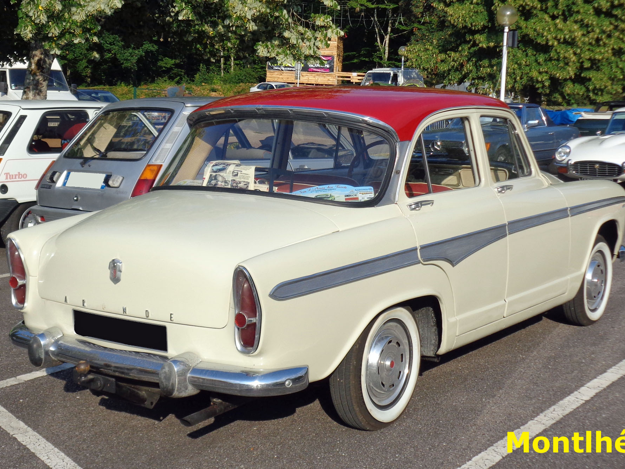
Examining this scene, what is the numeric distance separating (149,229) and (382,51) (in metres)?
55.7

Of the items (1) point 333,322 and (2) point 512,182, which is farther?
(2) point 512,182

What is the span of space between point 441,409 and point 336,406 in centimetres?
73

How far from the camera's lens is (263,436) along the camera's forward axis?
3708mm

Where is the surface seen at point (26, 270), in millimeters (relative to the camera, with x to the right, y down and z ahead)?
(-1478, 184, 3776)

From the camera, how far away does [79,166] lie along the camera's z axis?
23.9 ft

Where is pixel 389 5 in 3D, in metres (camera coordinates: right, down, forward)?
(5.91, -17.49, 55.27)

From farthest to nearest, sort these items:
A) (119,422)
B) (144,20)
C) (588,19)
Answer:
(588,19) → (144,20) → (119,422)

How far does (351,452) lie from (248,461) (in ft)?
1.65

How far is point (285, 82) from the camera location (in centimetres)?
4613

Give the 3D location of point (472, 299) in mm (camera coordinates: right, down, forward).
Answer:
(921, 372, 4144)

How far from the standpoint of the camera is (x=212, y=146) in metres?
4.48

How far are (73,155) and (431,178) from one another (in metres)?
4.58

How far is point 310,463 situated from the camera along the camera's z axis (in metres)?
3.41

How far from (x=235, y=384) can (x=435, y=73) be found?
26.9 meters

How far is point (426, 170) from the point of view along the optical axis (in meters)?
4.13

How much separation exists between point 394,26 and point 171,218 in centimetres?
5686

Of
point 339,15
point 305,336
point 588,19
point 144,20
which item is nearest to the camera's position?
point 305,336

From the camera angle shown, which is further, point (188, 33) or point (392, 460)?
point (188, 33)

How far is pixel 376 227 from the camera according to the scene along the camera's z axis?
11.9 ft

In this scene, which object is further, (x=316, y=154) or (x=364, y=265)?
(x=316, y=154)

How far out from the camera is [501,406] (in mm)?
4067

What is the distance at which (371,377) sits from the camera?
143 inches
